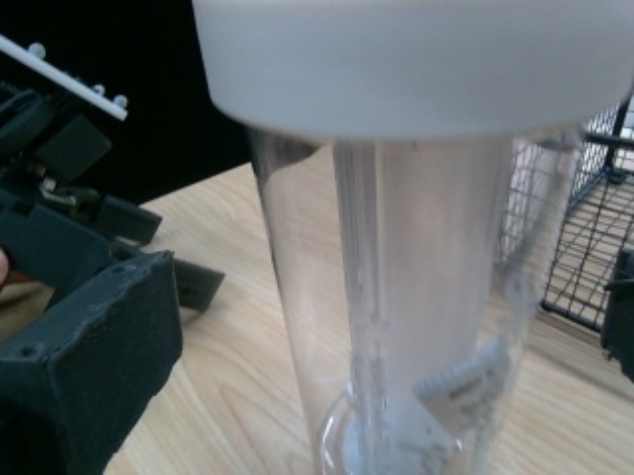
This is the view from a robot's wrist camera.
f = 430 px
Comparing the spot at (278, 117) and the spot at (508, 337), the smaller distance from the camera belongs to the spot at (278, 117).
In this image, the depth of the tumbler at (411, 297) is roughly 7.9 centimeters.
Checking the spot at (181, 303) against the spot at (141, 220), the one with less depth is the spot at (181, 303).
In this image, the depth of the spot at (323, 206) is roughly 7.5 centimeters.
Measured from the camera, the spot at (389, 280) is 7.8 centimeters away.
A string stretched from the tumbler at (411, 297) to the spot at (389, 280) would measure 0.6 centimeters.
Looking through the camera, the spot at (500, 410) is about 11.1 centimeters away.
